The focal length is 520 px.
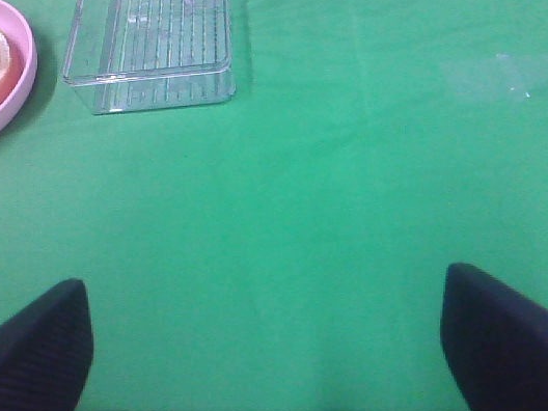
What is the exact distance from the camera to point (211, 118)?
0.425m

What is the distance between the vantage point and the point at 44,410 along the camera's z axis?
98 mm

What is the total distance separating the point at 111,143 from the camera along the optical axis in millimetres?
417

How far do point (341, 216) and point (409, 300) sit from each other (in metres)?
0.072

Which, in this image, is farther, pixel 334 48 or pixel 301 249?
pixel 334 48

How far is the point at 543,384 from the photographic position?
86mm

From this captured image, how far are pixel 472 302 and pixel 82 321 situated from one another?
8.2cm

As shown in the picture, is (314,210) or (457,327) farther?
(314,210)

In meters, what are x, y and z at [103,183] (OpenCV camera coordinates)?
(-0.132, -0.017, 0.398)

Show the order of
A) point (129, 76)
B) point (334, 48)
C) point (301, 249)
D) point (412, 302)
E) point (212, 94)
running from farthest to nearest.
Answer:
point (334, 48)
point (212, 94)
point (129, 76)
point (301, 249)
point (412, 302)

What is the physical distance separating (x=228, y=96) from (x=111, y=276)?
0.576 feet

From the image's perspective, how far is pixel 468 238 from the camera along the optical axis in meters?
0.360

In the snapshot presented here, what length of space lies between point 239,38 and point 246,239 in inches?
8.15

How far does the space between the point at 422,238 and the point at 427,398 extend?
0.334 ft

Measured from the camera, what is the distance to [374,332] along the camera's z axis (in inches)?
13.04

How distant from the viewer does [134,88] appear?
41.8 cm

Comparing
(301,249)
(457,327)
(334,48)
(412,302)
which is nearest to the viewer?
(457,327)

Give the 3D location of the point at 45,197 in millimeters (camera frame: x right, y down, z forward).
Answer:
(-175, -6, 394)

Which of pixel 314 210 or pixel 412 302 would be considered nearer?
pixel 412 302

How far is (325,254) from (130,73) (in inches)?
8.06

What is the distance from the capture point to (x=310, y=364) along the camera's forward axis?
32.4cm

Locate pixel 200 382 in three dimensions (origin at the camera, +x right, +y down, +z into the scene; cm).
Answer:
(-4.4, 10.7, 32.2)

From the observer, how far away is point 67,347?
10.7 centimetres
